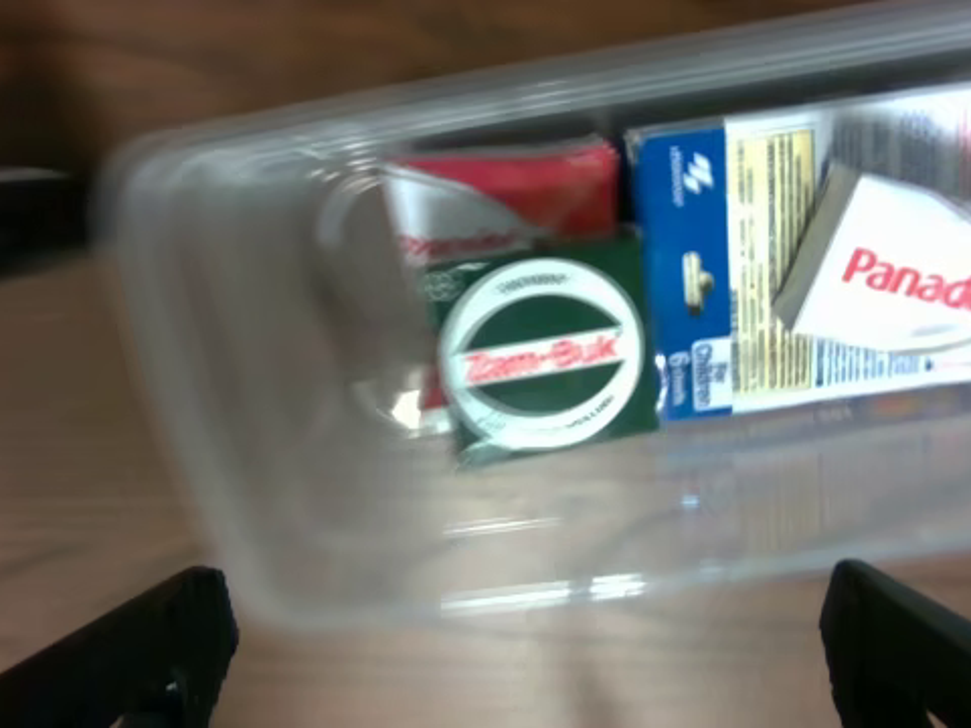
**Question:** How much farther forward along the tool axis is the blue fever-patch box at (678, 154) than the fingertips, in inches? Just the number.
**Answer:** 5.4

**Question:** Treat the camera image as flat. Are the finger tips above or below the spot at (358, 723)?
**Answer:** above

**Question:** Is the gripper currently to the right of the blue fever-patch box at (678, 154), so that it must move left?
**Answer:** no

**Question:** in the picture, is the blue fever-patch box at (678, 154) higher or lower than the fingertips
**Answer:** higher

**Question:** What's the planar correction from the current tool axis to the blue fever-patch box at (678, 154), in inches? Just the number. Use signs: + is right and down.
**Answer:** (2.1, -1.6)

